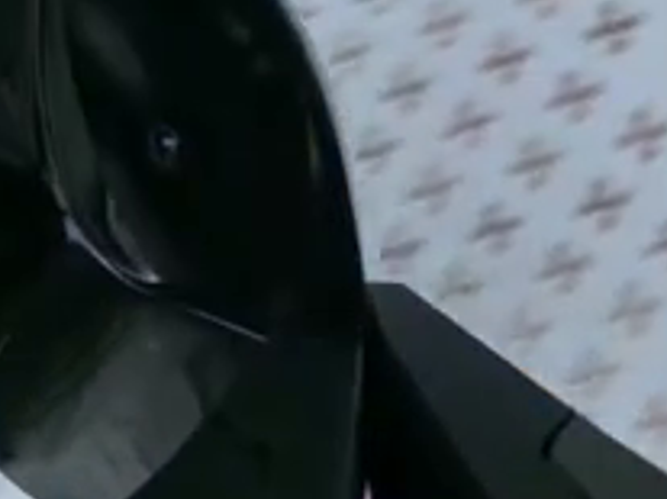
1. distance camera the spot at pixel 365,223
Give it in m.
Maybe 0.168 m.
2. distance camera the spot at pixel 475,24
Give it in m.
Maybe 0.158 m.
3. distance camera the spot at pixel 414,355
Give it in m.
Maybe 0.087 m.
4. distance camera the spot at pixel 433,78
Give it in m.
Maybe 0.161 m.
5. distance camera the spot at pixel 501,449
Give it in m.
Maybe 0.072 m.
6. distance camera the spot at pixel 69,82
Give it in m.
Maybe 0.123 m.
